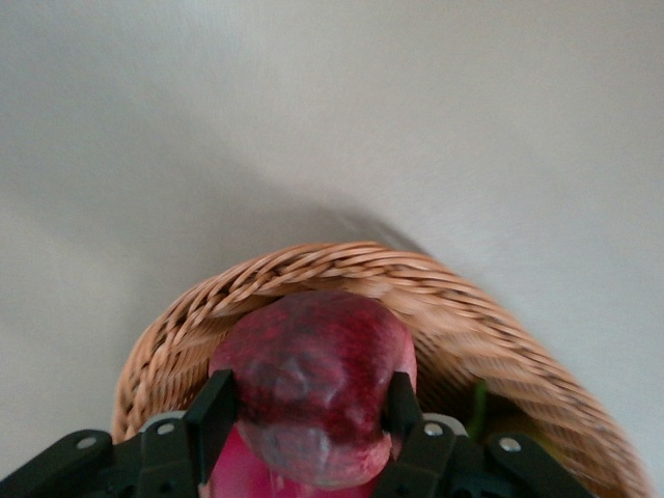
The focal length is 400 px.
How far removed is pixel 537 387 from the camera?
8.71 inches

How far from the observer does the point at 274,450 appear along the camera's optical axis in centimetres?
13.2

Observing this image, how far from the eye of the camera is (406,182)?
0.249 metres

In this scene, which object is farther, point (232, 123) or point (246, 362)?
point (232, 123)

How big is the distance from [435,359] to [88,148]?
24.9cm

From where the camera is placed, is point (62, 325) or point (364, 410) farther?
point (62, 325)

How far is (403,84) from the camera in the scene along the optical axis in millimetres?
236

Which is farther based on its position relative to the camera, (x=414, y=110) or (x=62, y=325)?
(x=62, y=325)

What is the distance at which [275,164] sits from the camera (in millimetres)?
245

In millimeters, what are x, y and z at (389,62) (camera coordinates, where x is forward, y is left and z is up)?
(233, -32, 111)

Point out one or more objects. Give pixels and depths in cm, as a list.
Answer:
- apple (312, 398): 12.5 cm

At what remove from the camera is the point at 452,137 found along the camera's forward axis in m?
0.243

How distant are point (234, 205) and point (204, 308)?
0.265 ft

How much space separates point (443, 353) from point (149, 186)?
0.209 metres

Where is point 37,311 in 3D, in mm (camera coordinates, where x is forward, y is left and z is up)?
(263, 196, -38)

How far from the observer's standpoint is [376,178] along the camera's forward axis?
0.248 meters

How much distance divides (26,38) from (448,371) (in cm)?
31.7

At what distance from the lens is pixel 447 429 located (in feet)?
0.374
